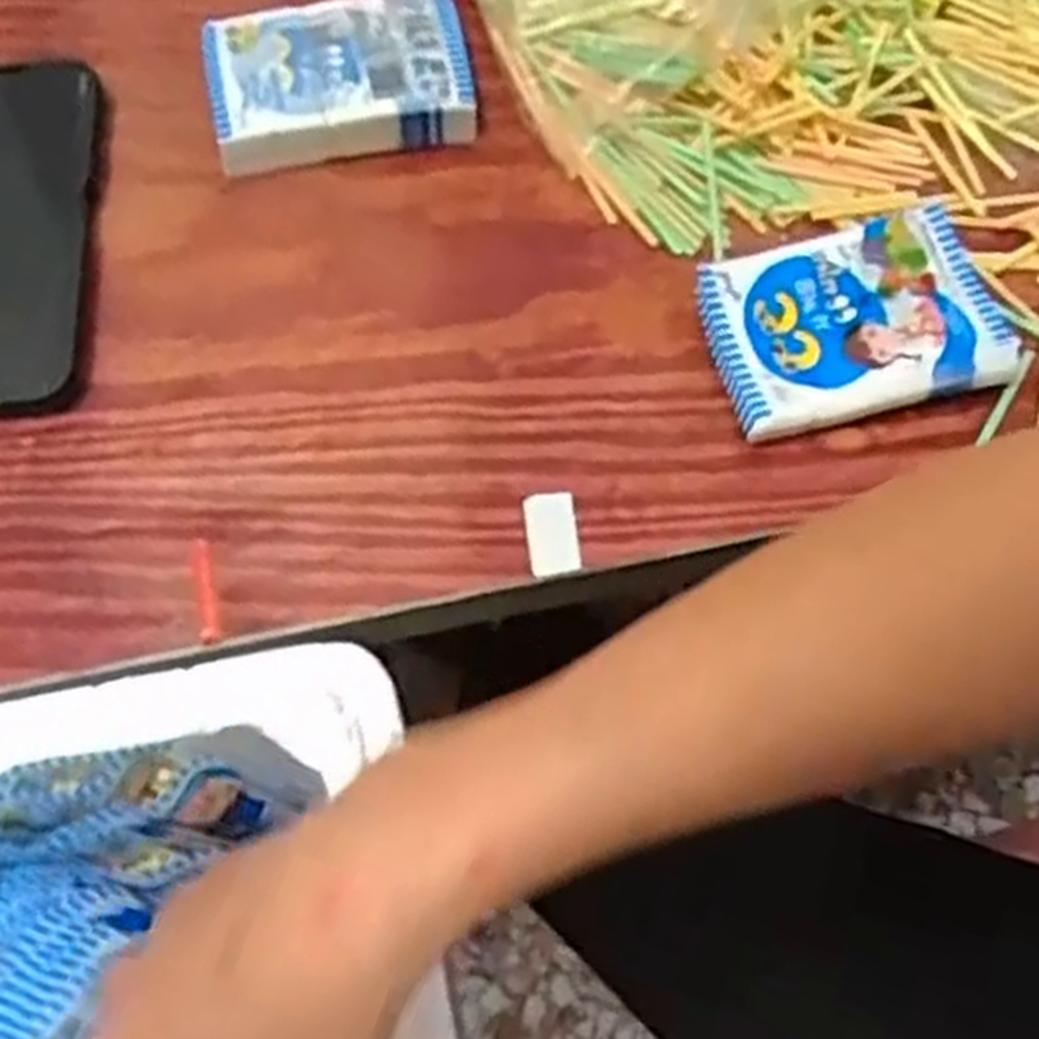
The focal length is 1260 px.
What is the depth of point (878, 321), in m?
0.465
